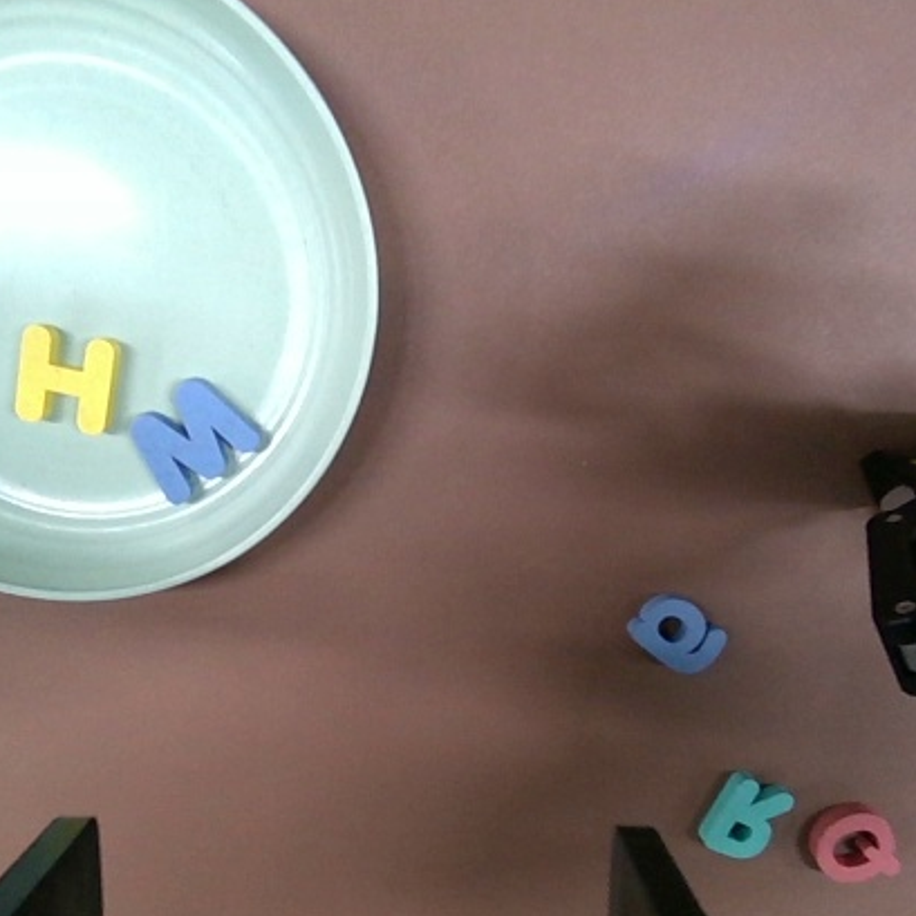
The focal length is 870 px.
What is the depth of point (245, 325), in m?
0.286
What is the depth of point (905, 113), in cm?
27.9
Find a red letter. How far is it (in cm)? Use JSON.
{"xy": [854, 840], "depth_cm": 35.4}
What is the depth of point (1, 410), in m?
0.292
